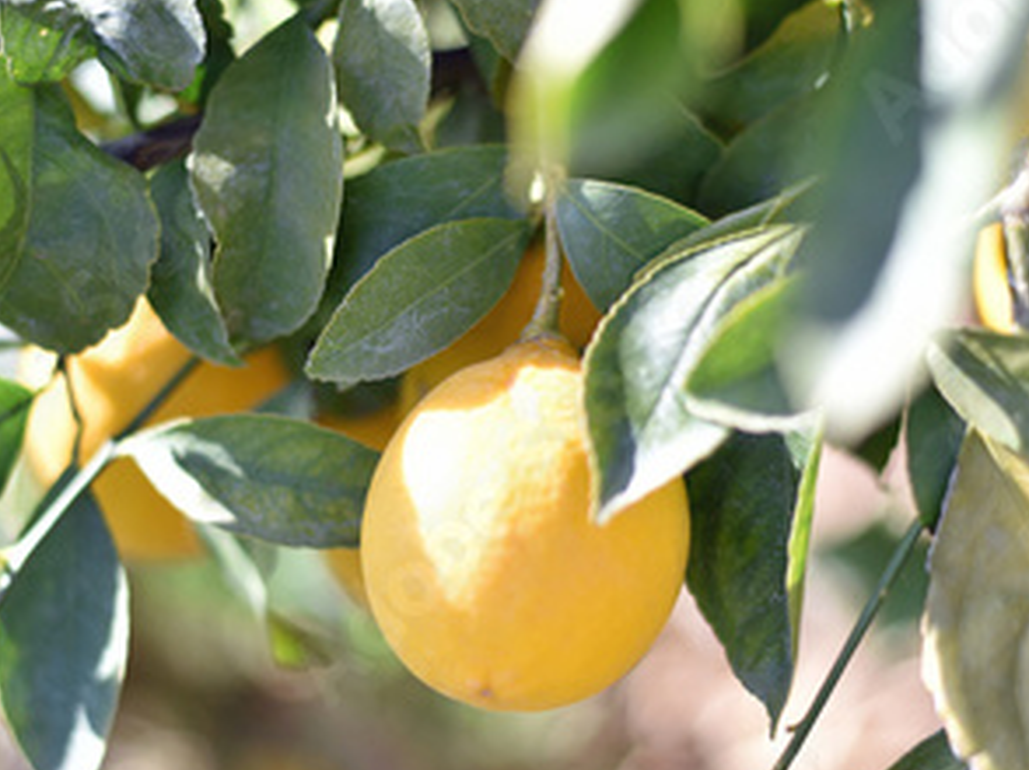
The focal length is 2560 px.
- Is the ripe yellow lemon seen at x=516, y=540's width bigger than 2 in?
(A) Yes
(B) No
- A
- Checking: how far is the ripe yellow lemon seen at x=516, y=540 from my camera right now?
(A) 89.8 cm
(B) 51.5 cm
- B
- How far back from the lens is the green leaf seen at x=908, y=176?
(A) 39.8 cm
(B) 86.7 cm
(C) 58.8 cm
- A
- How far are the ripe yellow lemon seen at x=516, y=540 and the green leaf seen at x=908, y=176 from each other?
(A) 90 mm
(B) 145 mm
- B
